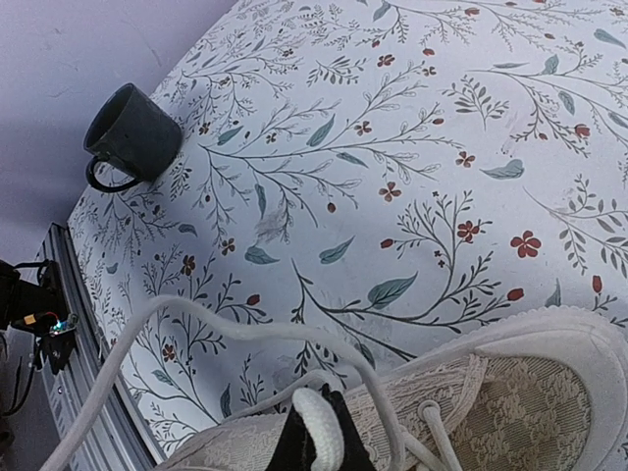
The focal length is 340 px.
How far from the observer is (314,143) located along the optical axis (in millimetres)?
262

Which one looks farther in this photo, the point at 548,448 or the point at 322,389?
the point at 322,389

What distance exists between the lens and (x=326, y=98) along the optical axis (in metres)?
0.277

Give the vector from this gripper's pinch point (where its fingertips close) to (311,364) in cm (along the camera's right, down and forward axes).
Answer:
(-0.4, 2.7, 10.0)

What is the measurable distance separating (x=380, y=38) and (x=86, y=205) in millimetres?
474

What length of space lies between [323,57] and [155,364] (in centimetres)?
32.8

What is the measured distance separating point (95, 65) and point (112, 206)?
0.284 meters

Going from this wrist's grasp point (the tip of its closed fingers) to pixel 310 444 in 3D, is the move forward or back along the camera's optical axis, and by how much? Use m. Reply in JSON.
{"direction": "back", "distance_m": 0.025}

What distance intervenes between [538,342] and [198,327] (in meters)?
0.227

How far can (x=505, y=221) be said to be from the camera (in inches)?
6.77

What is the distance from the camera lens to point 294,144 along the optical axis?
0.889 ft

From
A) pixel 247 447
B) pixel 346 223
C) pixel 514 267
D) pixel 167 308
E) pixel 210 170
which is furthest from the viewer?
pixel 210 170

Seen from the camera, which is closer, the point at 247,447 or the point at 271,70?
the point at 247,447

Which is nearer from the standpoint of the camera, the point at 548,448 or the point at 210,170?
the point at 548,448

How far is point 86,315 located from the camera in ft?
1.084

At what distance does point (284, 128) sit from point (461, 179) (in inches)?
6.36

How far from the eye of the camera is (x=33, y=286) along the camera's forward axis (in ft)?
1.126

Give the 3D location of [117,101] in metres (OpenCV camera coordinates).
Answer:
(-0.234, -0.156, 0.326)

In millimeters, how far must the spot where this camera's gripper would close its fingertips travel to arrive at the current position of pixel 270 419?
60

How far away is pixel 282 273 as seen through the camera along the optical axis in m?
0.228

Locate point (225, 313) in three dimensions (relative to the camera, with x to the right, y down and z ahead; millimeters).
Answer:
(-67, 59, 237)

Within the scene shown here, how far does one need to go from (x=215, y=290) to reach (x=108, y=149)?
0.195m

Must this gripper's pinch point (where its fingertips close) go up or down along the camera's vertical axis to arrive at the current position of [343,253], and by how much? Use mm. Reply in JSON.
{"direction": "up", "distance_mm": 40}

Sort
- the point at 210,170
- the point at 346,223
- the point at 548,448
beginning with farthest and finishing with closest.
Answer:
the point at 210,170, the point at 346,223, the point at 548,448

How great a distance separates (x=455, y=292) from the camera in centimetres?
17.2

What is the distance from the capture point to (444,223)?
0.622 feet

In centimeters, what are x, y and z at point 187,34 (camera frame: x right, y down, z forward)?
(-24.6, -38.3, 53.5)
